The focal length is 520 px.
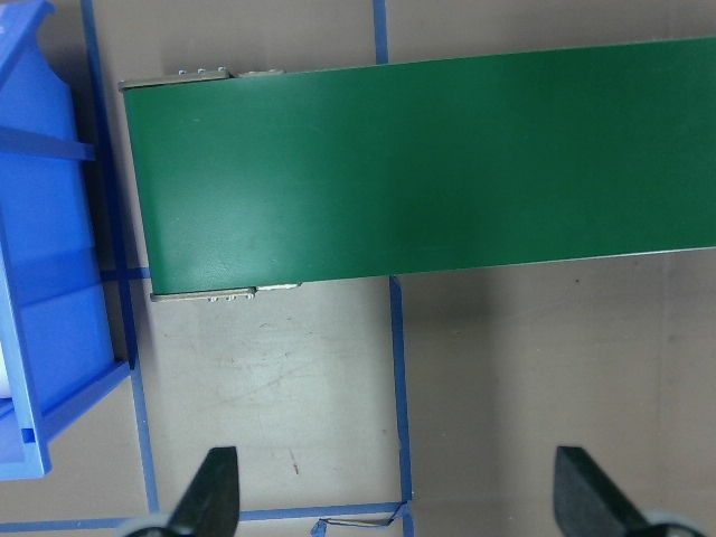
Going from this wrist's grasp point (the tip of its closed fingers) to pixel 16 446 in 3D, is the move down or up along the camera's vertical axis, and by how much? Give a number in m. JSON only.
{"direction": "down", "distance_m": 0.061}

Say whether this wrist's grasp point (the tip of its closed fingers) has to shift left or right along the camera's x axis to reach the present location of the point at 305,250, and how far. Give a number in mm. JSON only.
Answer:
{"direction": "left", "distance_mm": 53}

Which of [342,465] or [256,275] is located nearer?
[256,275]

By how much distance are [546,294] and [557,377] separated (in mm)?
77

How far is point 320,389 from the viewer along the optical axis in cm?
47.1

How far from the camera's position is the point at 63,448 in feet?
1.572

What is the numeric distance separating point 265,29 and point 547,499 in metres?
0.487

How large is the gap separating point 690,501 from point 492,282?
28.5 cm

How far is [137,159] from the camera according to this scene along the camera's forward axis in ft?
1.233

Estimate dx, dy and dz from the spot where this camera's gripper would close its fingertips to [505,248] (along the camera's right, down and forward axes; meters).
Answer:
(0.094, -0.074, 0.223)

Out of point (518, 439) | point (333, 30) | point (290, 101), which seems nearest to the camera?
point (290, 101)

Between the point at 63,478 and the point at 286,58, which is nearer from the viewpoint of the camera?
the point at 286,58

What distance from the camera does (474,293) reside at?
1.499 feet

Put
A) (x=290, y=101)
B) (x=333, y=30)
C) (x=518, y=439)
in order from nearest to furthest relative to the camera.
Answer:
(x=290, y=101) < (x=333, y=30) < (x=518, y=439)

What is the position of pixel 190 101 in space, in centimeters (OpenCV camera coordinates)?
(-12.1, -12.1, 37.0)

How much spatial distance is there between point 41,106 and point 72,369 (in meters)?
0.199

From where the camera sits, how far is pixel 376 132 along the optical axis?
37.4 centimetres

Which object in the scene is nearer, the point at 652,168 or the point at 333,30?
the point at 652,168

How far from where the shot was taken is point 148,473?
1.584 ft

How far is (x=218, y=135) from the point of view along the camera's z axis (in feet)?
1.226

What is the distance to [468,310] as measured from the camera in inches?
18.08

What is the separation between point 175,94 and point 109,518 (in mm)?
394

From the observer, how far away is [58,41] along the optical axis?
0.428 m

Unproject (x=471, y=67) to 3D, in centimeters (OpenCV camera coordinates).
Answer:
(7.8, -14.4, 36.7)

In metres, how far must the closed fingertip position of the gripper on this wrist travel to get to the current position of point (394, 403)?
0.319

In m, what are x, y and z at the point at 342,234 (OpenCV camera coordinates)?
(-0.013, -0.027, 0.383)

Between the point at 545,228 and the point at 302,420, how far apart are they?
0.269m
